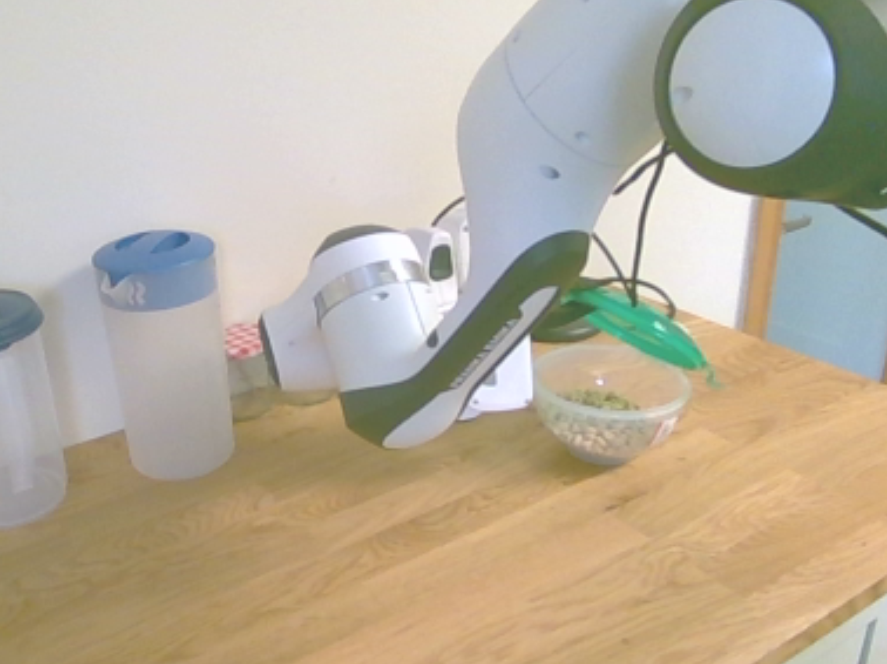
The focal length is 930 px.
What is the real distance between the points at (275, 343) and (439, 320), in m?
0.146
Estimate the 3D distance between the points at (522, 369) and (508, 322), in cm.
29.8
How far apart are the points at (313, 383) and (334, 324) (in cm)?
9.1
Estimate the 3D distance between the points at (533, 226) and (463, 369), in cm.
12.5
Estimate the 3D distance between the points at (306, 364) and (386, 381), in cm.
11.6
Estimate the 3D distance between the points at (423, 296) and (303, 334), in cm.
10.9
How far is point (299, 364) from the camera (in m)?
0.786
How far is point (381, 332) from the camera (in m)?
0.701
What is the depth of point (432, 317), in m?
0.713
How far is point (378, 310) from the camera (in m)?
0.706
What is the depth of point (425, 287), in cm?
72.6
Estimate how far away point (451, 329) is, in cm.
62.8
